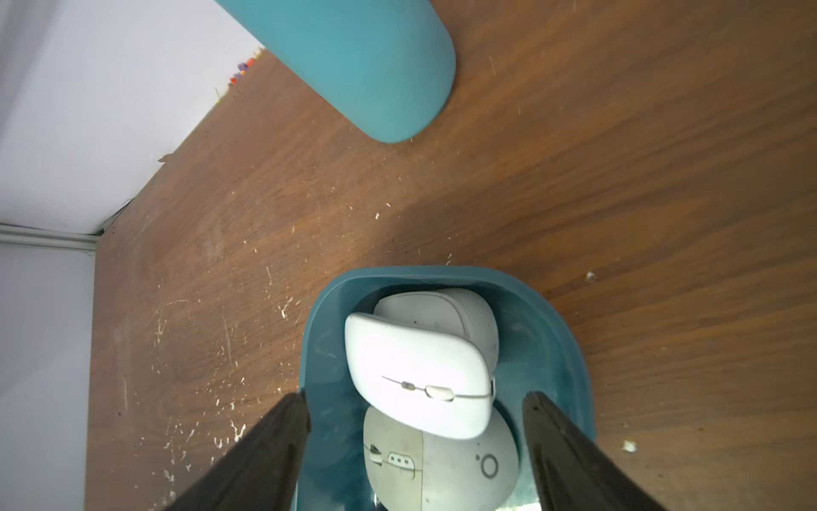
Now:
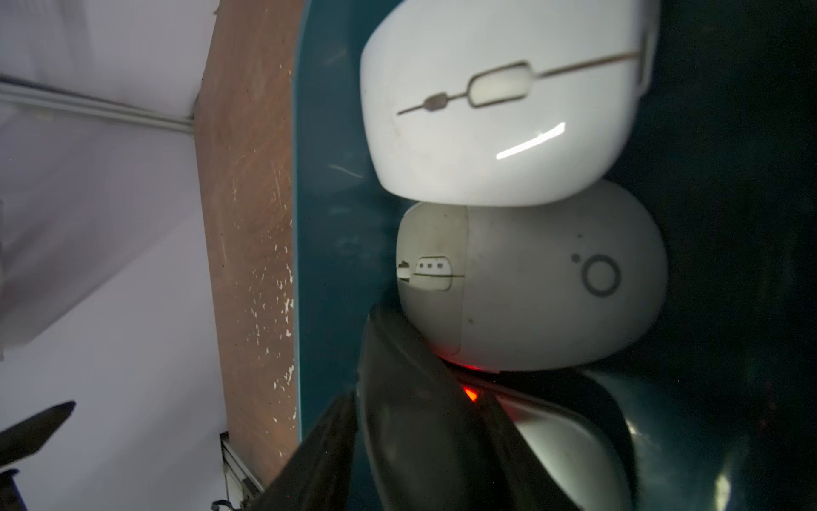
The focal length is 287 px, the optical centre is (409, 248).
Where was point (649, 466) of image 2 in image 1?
out of view
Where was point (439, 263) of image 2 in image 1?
[406, 460]
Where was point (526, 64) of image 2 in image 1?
[450, 389]
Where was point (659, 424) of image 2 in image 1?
out of view
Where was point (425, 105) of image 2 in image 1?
[402, 384]
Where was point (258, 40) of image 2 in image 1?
[219, 211]
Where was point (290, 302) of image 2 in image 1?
hidden
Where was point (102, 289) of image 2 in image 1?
out of view
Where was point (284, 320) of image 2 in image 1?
hidden
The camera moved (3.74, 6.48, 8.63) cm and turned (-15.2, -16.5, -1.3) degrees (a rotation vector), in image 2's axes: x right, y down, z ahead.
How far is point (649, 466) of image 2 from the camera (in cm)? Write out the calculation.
Match in image 1: out of view, so can't triangulate
Estimated depth ≈ 9.4 cm
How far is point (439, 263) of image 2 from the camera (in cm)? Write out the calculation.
Match in image 1: (406, 460)
Lens distortion: small, but non-square pixels can throw off triangulation
Estimated depth ≈ 10.2 cm
